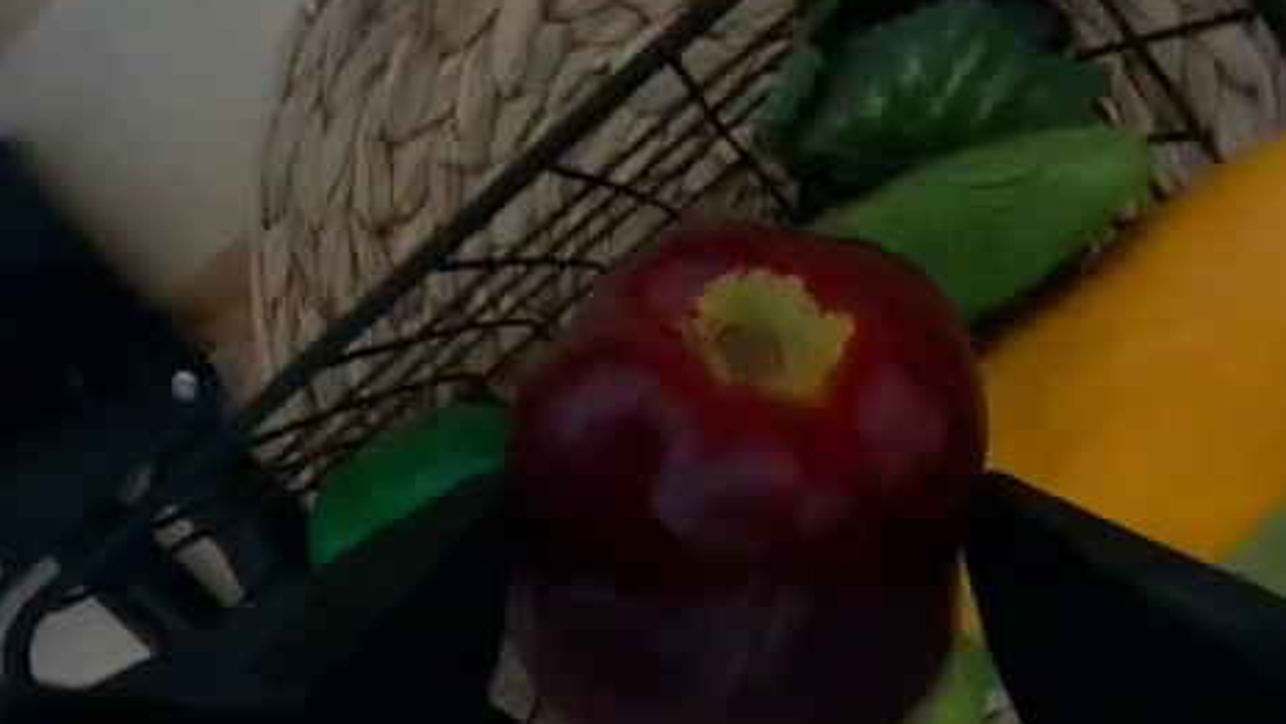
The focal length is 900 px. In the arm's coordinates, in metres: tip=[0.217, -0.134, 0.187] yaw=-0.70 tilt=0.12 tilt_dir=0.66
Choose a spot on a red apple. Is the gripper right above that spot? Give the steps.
Red apple: pixel (741, 506)
Going straight down, the gripper lands at: (748, 517)
Gap right in the picture: about -0.002 m
Gap up in the picture: about 0.007 m
Picture right, in the arm's axes = (cos(yaw), sin(yaw)) = (cos(-0.70), sin(-0.70)) = (0.765, -0.644)
Picture up, in the arm's axes = (-sin(yaw), cos(yaw)) = (0.644, 0.765)
Move = gap right * picture right + gap up * picture up = -0.002 * (0.765, -0.644) + 0.007 * (0.644, 0.765) = (0.003, 0.007) m
Target = tip + move = (0.217, -0.134) + (0.003, 0.007) = (0.220, -0.127) m
Distance to move = sqrt(0.003^2 + 0.007^2) = 0.008 m
Lined up (within 0.02 m)? 0.008 < 0.02, so yes
